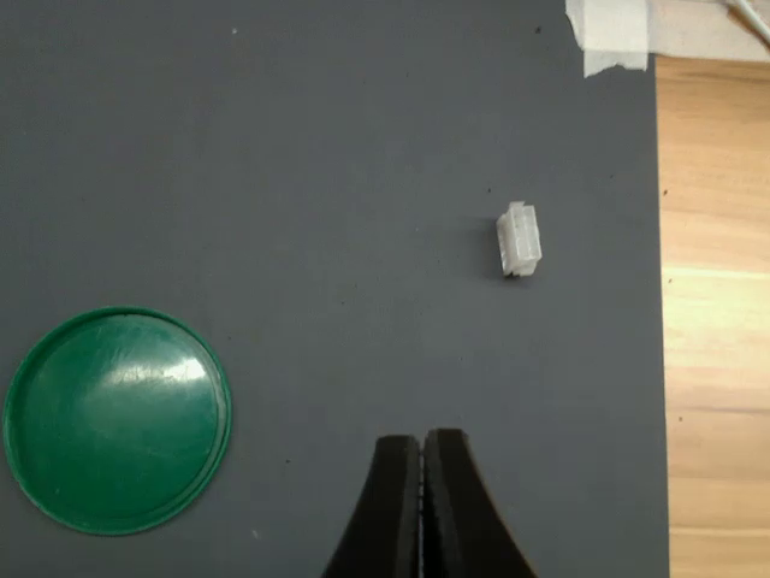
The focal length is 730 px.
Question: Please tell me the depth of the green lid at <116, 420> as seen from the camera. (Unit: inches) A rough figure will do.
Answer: Around 12in.

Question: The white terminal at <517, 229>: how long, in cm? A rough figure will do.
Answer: Approximately 3cm.

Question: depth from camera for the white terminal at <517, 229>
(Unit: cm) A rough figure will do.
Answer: Approximately 29cm.

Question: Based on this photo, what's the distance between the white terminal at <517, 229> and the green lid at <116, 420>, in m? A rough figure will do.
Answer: That's roughly 0.18m.

